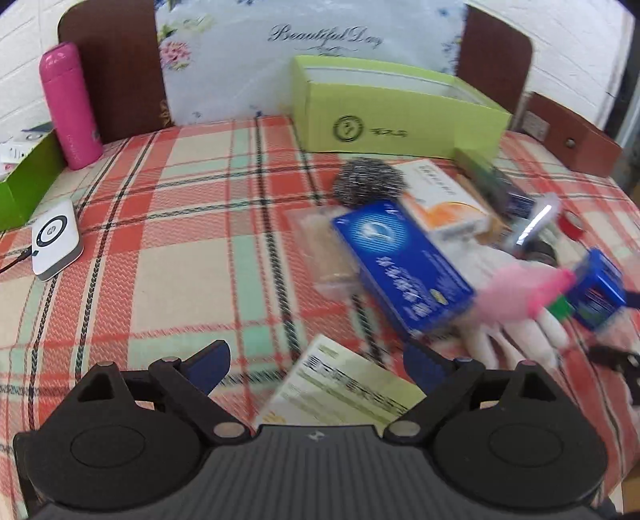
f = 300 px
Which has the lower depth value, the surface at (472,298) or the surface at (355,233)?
The surface at (472,298)
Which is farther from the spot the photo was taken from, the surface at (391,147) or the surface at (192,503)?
The surface at (391,147)
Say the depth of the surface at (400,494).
Approx. 4.0 cm
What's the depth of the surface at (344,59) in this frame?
Approx. 36.1 cm
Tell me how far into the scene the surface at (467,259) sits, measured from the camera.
Approx. 20.6 cm
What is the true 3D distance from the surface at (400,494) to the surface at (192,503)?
Approx. 3.6 cm
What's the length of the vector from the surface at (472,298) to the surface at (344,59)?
Approx. 38.5 cm
